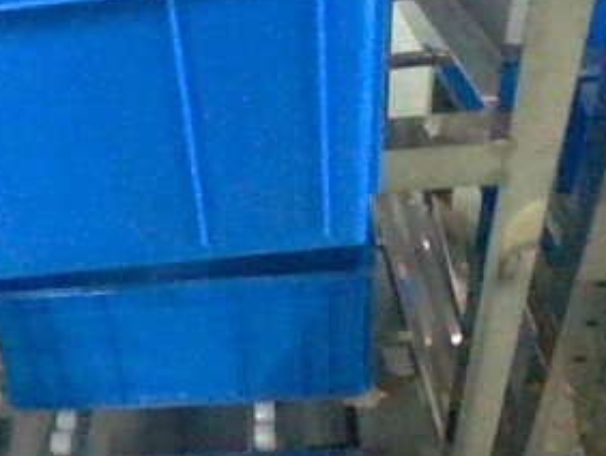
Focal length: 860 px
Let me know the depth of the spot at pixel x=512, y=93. 63.4 centimeters.
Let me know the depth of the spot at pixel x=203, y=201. 44.3 centimeters.
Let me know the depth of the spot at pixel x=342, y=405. 124.4 centimeters.
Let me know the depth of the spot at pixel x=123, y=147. 42.2 centimeters.
